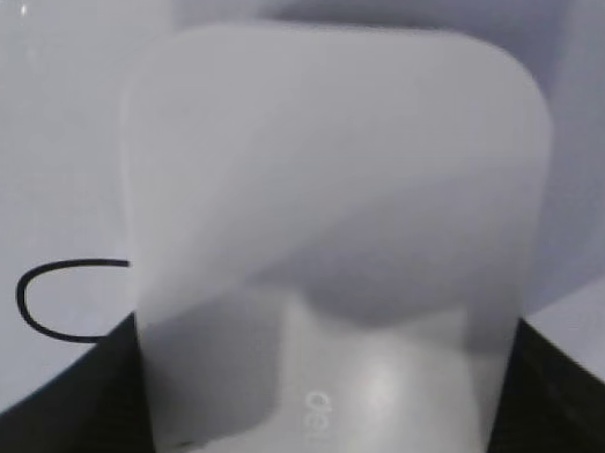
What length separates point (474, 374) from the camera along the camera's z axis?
0.096 metres

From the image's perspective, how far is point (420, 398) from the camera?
0.099 metres

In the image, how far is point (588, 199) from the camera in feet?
0.388

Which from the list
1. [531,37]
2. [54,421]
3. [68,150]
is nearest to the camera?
[54,421]

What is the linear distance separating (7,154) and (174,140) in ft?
0.224

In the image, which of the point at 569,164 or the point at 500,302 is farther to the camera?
the point at 569,164

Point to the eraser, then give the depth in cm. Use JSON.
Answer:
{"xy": [330, 217], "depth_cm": 8.8}

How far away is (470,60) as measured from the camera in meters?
0.077

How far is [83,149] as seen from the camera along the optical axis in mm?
130

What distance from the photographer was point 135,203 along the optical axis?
0.090 m

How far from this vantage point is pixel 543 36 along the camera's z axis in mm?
106

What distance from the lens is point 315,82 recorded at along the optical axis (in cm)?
7.9

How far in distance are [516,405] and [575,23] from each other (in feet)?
0.229

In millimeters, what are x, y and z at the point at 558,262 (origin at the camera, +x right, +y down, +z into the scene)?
(57, 8, 125)

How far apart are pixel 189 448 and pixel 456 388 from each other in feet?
0.164

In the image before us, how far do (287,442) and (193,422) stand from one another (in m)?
0.017

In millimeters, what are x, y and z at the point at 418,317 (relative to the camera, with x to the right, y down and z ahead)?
(19, 15, 93)

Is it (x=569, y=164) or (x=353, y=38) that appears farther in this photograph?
(x=569, y=164)
